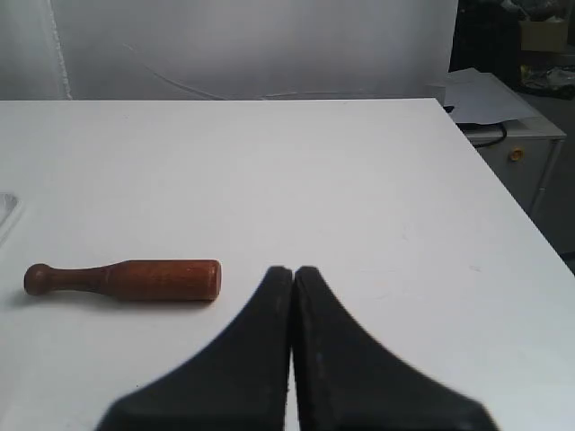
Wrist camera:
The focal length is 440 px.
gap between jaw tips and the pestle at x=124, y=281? 25.1cm
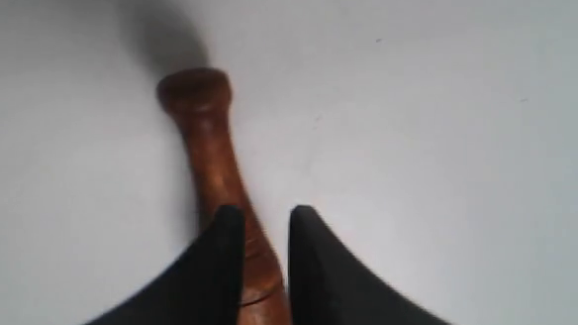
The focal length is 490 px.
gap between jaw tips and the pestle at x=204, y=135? 5.2cm
